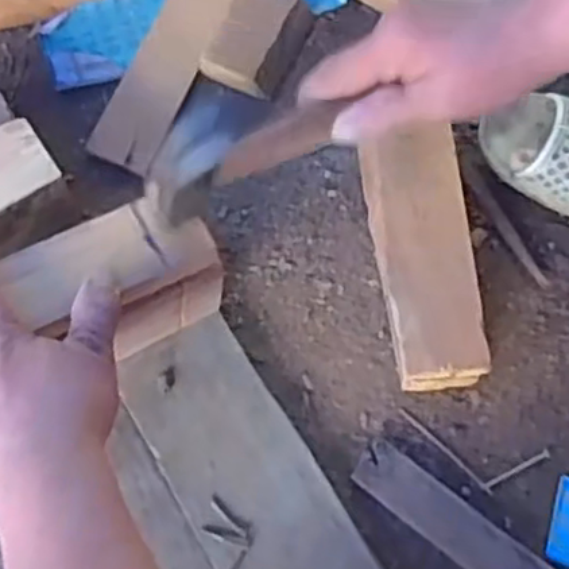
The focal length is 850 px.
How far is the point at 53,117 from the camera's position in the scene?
1.931ft

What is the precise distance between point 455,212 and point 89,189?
245 millimetres

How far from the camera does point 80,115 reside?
1.958ft

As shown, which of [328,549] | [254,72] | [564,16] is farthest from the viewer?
[254,72]

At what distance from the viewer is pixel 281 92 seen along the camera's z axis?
0.61m

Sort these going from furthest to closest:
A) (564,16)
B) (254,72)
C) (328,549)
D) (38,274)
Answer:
(254,72) → (328,549) → (38,274) → (564,16)

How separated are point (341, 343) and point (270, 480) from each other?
9.8 centimetres

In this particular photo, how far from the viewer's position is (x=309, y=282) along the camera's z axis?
0.57 meters

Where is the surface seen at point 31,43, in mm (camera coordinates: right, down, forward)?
(-191, -182, 613)

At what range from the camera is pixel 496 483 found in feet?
1.77

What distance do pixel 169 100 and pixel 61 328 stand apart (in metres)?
0.22

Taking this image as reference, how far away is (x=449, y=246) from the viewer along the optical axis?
54.1 centimetres

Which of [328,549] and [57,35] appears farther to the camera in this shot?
[57,35]

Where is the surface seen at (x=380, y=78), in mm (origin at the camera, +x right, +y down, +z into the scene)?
(49, -104, 423)

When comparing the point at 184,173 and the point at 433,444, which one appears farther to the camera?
the point at 433,444

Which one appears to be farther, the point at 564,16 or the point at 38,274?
the point at 38,274

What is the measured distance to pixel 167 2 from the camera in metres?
0.61

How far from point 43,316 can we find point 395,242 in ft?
0.73

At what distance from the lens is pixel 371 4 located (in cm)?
63.9

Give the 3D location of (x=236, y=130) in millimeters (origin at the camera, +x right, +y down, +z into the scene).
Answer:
(-34, -111, 599)

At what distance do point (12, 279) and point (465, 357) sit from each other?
26.1 centimetres

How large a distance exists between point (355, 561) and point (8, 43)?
0.43 meters

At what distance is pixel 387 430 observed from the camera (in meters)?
0.55
